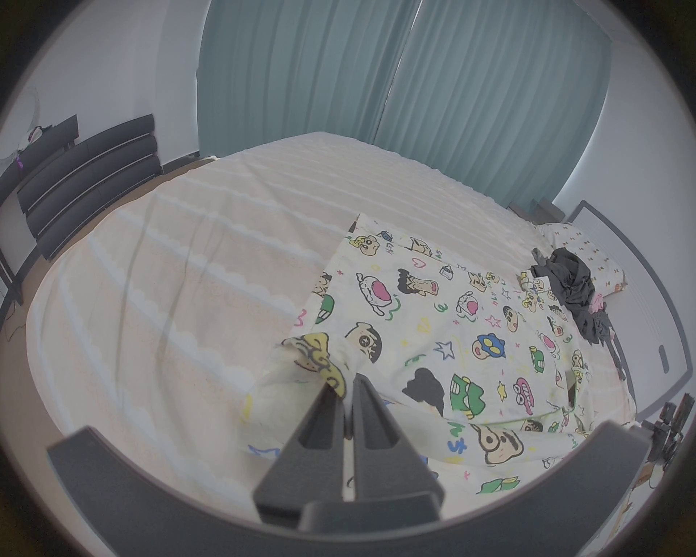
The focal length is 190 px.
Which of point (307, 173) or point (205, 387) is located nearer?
point (205, 387)

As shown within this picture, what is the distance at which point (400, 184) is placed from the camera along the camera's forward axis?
0.527 meters

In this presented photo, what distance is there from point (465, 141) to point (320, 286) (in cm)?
150.3

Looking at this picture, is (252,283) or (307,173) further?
(307,173)

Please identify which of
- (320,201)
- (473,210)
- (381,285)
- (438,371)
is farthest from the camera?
(473,210)

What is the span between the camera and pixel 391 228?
0.294 m

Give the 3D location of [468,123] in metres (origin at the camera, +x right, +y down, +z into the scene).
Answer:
(0.826, -1.043, 0.893)

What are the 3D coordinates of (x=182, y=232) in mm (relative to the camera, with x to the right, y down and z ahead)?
(-223, -63, 202)

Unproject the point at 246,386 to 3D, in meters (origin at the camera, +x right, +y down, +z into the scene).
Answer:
(-0.074, 0.080, 0.118)

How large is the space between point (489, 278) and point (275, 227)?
369 millimetres

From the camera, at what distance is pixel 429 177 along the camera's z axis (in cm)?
73.8

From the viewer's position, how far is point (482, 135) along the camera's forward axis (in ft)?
3.013

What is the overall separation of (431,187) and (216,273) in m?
0.722

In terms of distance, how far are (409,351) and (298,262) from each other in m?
0.154

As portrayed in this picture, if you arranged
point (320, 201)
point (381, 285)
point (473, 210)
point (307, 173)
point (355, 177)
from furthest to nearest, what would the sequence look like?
1. point (473, 210)
2. point (355, 177)
3. point (307, 173)
4. point (320, 201)
5. point (381, 285)

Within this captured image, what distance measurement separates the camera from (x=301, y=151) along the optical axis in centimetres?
55.4

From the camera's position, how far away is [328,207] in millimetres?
322

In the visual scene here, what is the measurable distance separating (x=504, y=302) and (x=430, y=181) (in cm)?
62.1

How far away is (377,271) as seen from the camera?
23.4cm

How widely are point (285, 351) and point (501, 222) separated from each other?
0.907 metres

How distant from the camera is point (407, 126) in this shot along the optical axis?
1.012 m

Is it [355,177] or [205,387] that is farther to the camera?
[355,177]

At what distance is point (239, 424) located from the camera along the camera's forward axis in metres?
0.099
